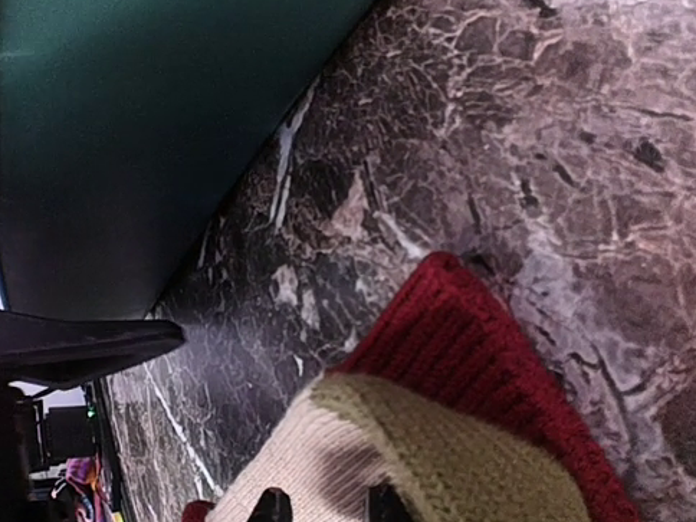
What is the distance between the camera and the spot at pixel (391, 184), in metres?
Approx. 0.100 metres.
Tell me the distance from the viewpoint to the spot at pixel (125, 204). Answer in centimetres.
Approx. 14.5 centimetres.
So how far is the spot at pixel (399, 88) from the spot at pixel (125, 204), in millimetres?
Approx. 96 millimetres.
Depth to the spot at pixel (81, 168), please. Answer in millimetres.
Approx. 118 millimetres.
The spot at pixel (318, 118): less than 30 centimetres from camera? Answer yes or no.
Yes.
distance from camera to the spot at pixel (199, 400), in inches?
Approx. 8.0 inches.
